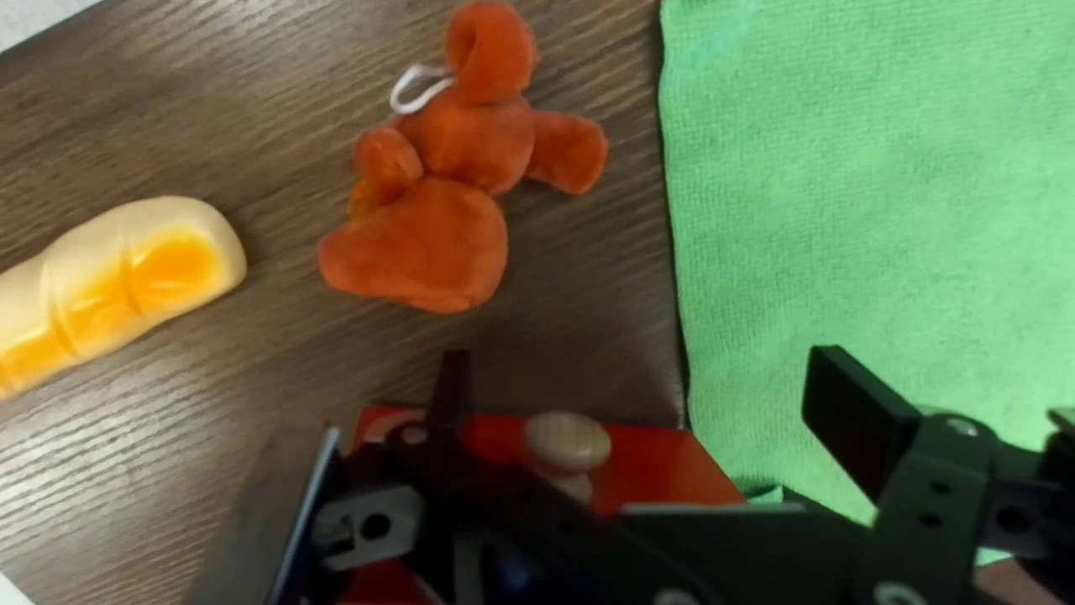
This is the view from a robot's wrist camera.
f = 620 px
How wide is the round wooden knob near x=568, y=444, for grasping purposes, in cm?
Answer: 2.6 centimetres.
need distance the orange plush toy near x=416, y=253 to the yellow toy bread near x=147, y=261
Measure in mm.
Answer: 74 millimetres.
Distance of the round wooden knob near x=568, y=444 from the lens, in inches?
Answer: 7.1 inches.
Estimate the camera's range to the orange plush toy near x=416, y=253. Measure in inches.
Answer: 6.2 inches.
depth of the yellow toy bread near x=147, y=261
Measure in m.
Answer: 0.166 metres.
